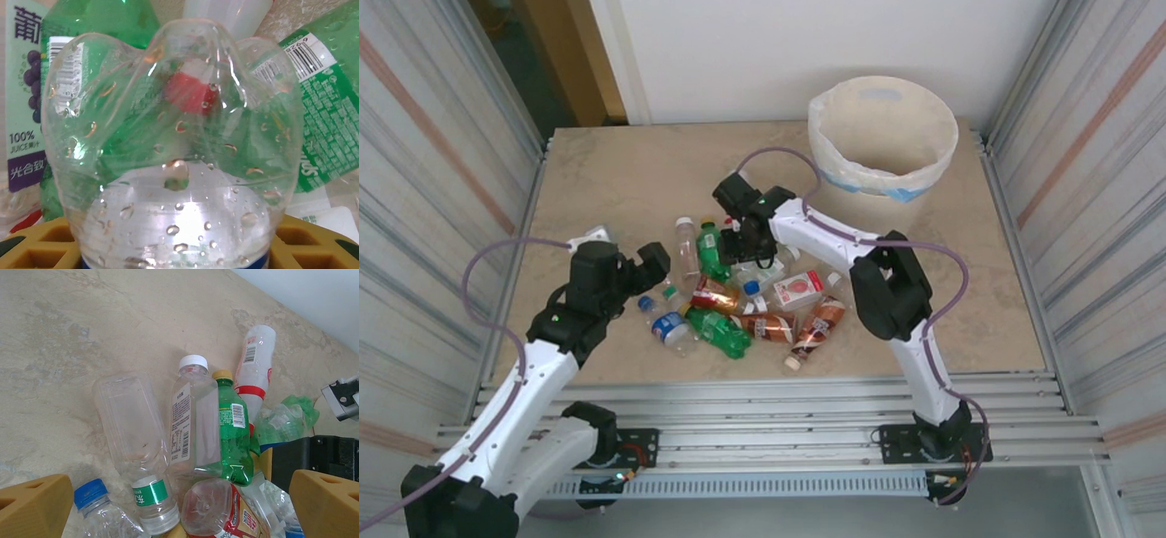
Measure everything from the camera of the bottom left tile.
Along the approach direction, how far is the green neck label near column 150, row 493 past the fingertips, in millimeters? 83mm in the pointing direction.
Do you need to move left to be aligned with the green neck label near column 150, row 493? Yes.
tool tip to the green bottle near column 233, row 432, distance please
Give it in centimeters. About 18.5cm from the green bottle near column 233, row 432.
